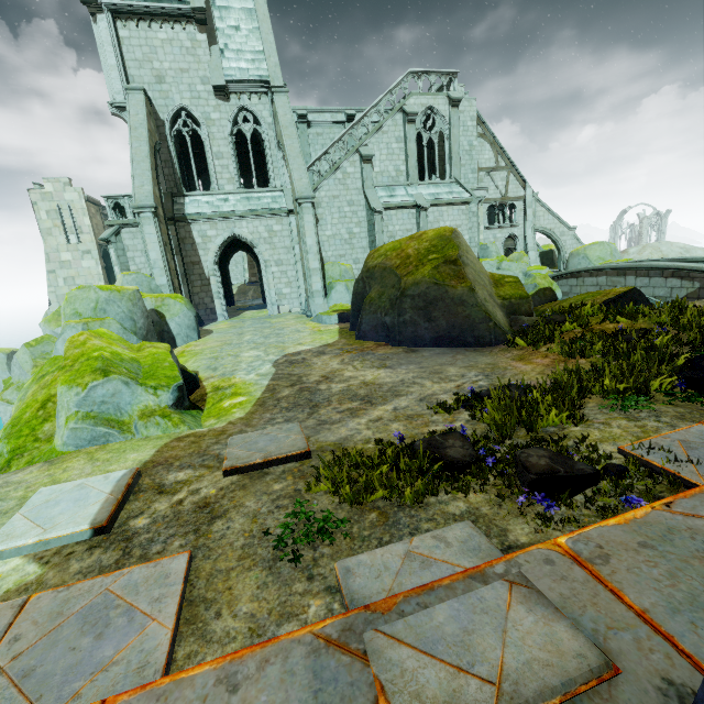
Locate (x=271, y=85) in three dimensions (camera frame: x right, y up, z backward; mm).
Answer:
(-4389, 14481, -19109)

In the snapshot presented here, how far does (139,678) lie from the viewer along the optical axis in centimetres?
197

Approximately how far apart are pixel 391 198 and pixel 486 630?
23.5m

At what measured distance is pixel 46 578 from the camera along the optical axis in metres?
2.85

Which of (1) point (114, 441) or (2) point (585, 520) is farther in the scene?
(1) point (114, 441)

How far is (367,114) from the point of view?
21906 mm

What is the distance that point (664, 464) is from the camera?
3092mm

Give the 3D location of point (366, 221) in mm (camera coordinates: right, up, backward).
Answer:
(983, 8633, -23312)

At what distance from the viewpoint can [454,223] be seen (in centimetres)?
2397

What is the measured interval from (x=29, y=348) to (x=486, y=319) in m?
27.6

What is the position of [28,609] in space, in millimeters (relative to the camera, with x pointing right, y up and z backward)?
(-2285, -1819, -2482)

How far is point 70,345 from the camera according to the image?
7.01 metres

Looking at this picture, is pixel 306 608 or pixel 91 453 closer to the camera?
pixel 306 608

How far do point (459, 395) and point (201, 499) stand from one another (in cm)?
422

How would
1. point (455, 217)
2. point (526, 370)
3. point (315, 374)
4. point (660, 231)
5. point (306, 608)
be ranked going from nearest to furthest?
point (306, 608)
point (526, 370)
point (315, 374)
point (455, 217)
point (660, 231)

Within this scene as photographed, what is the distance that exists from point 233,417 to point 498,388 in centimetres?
447

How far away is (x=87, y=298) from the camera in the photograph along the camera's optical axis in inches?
439

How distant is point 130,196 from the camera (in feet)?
63.1

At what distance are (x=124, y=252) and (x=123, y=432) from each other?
17.8 m

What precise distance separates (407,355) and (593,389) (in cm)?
452

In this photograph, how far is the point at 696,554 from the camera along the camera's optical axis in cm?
220

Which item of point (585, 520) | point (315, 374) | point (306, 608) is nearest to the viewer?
point (306, 608)

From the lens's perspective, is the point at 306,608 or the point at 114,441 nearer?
the point at 306,608
